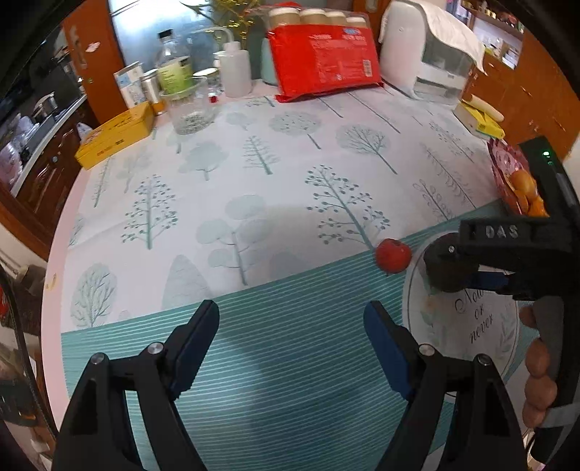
Operator: Which is more close to camera, point (x=155, y=249) or the squeeze bottle at pixel (x=236, y=73)?
Robot: point (x=155, y=249)
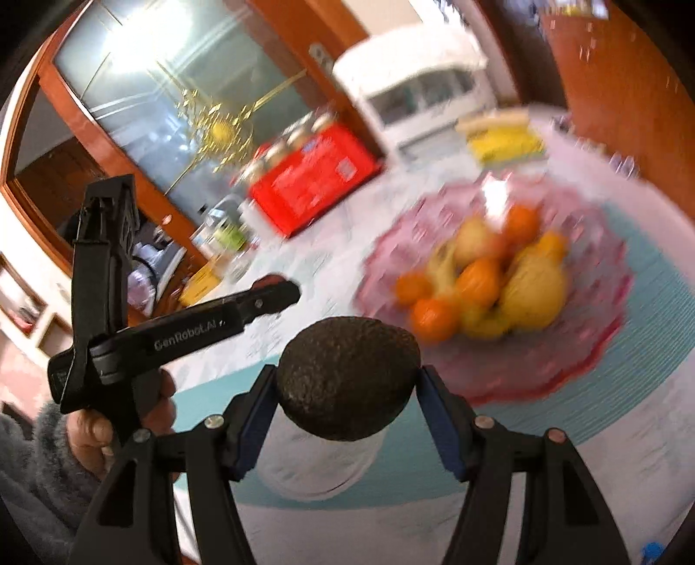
Operator: Which is more close to camera, point (x=549, y=328) or the dark avocado at pixel (x=348, y=378)?
Robot: the dark avocado at pixel (x=348, y=378)
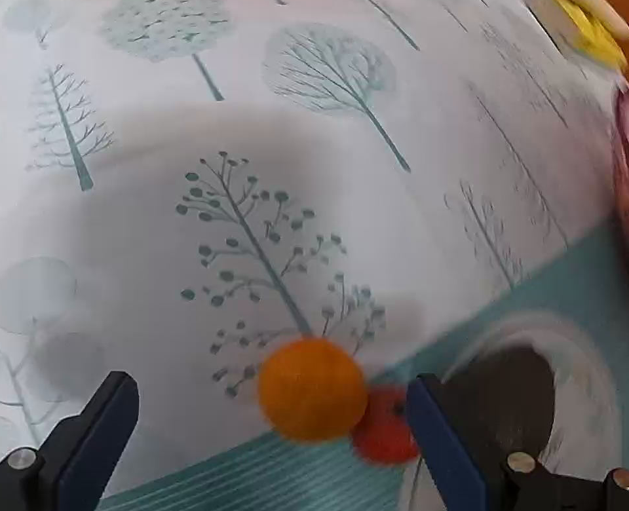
Operator: Which is more close to camera, the white tablecloth at pixel (x=152, y=143) or the red fruit at pixel (x=384, y=434)?
Robot: the red fruit
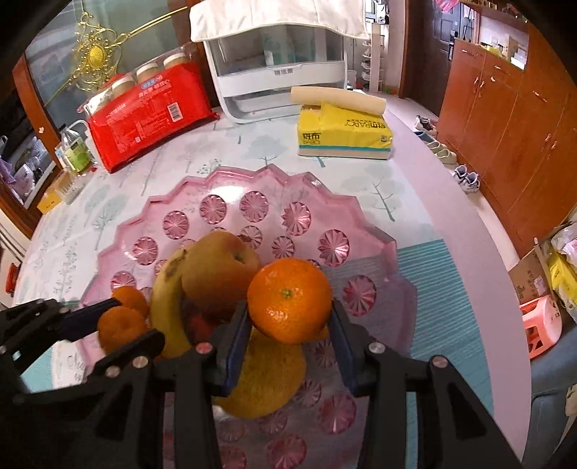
Operator: Which is more close to camera, point (x=475, y=193) or point (x=161, y=210)?
Robot: point (x=161, y=210)
